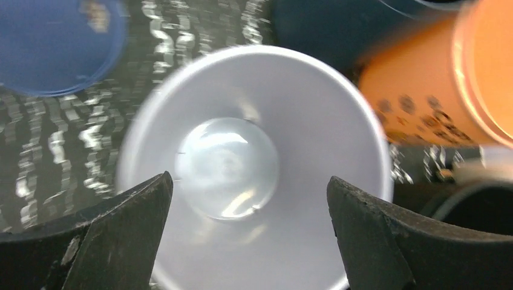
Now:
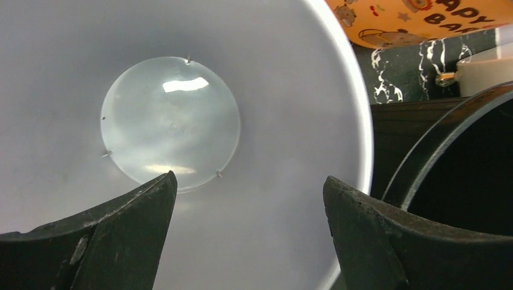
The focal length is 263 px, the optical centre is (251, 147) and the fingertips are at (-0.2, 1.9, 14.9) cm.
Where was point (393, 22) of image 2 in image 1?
[412, 129]
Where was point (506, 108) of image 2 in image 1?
[489, 197]
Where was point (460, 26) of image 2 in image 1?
[454, 140]
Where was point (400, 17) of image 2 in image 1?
[416, 128]
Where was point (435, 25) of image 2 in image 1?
[441, 137]
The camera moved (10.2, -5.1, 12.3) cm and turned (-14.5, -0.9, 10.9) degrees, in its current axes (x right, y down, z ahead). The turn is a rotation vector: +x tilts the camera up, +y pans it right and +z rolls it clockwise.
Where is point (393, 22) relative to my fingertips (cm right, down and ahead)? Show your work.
Same point in image 1: (412, 129)
Lens distortion: small
Corrected for the turn = (412, 129) rotated by (14.5, 0.9, -10.9) degrees = (415, 25)
Parallax in x = 415 − 393 = 22 px
Pixels from centre = 415 − 251 = 164 px
Depth = (focal length × move right − pixels from centre × move ahead) ÷ parallax = (263 × 10.2 − 164 × 12.3) ÷ 22 = (2682.6 − 2017.2) ÷ 22 = 665.4 ÷ 22 = 30.2 cm
Right of the camera ≈ 16.5 cm
Down from the camera ≈ -14.6 cm
Offset = (right, down, depth) − fingertips = (16.5, -14.6, 30.2) − (-0.2, 1.9, 14.9) = (16.7, -16.5, 15.3) cm
Would closing now pinch that exact spot? no
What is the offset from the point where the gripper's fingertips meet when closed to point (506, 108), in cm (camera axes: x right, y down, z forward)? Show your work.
Same point in image 1: (489, 197)
Lens distortion: small
Corrected for the turn = (489, 197) rotated by (14.5, 0.9, -10.9) degrees = (497, 83)
Parallax in y = 83 − 108 = -25 px
Pixels from centre = 83 − 147 = -64 px
Depth = (focal length × move down − pixels from centre × move ahead) ÷ parallax = (263 × (-5.1) − (-64) × 12.3) ÷ (-25) = (-1341.3 − (-787.2)) ÷ (-25) = -554.1 ÷ (-25) = 22.2 cm
Right of the camera ≈ 21.9 cm
Down from the camera ≈ -3.3 cm
Offset = (right, down, depth) − fingertips = (21.9, -3.3, 22.2) − (-0.2, 1.9, 14.9) = (22.1, -5.2, 7.3) cm
Would closing now pinch that exact spot? no
